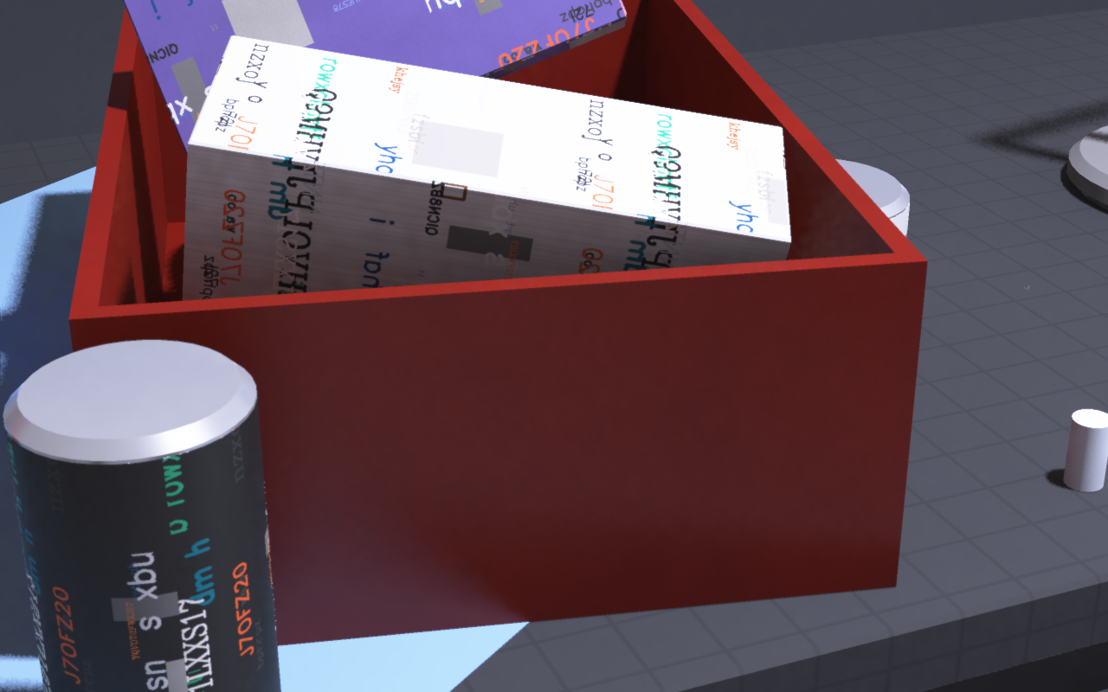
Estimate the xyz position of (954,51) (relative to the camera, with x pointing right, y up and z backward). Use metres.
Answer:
(0.264, 0.194, -1.185)

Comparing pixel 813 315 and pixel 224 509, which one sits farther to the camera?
pixel 813 315

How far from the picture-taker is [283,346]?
53.5cm

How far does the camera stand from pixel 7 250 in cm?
87.9

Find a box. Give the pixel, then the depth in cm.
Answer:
(456,180), 56.3 cm

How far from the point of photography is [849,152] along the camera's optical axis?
100.7 cm

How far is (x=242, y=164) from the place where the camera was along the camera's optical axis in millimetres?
561

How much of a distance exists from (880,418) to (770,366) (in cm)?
4.4

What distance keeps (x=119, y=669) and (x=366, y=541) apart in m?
0.110

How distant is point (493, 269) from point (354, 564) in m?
0.104

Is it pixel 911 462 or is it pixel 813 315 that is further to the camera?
pixel 911 462

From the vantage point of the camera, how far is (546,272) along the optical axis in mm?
580

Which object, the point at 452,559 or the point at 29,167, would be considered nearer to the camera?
the point at 452,559

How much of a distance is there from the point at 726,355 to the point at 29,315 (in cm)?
38.2

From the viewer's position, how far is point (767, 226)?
22.48 inches

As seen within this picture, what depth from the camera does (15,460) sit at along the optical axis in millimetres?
465

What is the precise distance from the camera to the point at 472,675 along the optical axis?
56.6cm

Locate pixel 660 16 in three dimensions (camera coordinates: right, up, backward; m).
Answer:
(0.052, 0.159, -0.870)
